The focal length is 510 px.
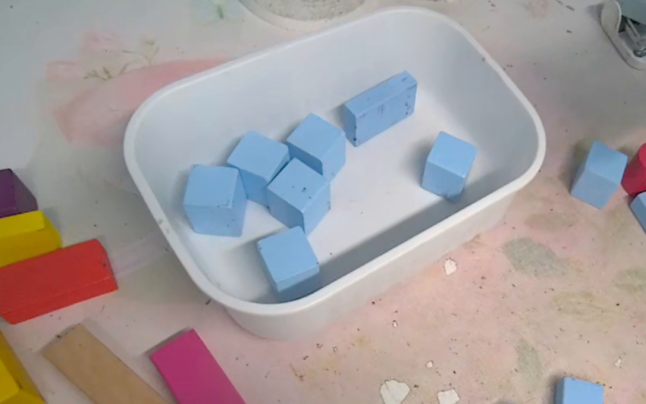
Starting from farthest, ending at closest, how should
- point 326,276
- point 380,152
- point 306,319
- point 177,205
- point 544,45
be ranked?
point 544,45
point 380,152
point 177,205
point 326,276
point 306,319

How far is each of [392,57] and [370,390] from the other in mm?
232

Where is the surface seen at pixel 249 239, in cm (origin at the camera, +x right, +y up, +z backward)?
(-4.6, -2.7, -37.0)

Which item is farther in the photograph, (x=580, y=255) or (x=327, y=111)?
(x=327, y=111)

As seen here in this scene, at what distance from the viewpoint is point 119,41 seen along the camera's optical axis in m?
0.483

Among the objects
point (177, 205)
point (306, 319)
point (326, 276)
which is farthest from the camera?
point (177, 205)

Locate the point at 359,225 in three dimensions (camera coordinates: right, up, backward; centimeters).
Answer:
(2.7, -1.7, -37.6)

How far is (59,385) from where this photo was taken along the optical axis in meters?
0.326

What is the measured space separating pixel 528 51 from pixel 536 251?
0.204m

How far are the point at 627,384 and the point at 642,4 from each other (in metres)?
0.320

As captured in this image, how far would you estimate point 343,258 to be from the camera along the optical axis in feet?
1.185

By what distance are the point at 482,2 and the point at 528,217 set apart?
229 mm

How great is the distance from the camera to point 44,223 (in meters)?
0.361

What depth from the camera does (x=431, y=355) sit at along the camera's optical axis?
32.2 centimetres

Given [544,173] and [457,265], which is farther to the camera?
[544,173]

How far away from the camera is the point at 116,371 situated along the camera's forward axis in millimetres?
318

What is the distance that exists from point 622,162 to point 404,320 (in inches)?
8.20

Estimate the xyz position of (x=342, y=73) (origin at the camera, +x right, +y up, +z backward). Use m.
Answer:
(0.018, 0.082, -0.405)

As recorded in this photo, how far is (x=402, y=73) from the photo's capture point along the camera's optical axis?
0.412 m

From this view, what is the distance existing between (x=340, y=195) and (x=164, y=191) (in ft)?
0.371

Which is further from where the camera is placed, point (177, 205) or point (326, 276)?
point (177, 205)

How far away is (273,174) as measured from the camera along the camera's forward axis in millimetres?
366

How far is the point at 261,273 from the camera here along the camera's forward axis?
1.164ft
